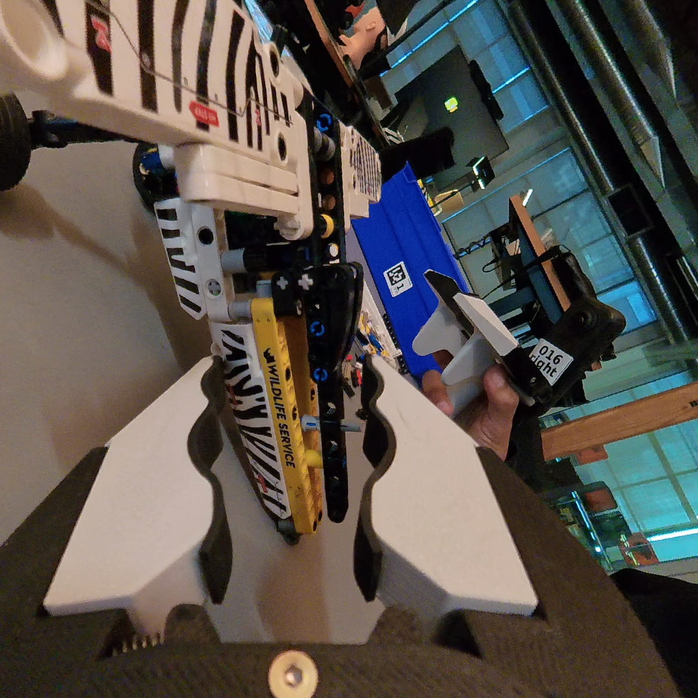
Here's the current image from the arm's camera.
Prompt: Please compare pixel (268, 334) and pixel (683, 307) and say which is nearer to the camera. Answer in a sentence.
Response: Pixel (268, 334) is closer to the camera.

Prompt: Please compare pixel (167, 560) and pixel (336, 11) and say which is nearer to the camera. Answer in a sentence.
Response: Pixel (167, 560) is closer to the camera.

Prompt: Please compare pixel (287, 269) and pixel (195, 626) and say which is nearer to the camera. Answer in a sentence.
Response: Pixel (195, 626) is closer to the camera.

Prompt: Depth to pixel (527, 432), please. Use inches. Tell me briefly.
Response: Roughly 101.1 in from the viewpoint.

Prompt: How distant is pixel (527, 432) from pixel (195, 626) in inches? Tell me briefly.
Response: About 109.2 in.

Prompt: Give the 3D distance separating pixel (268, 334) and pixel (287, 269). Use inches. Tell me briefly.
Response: About 0.8 in, straight-line.

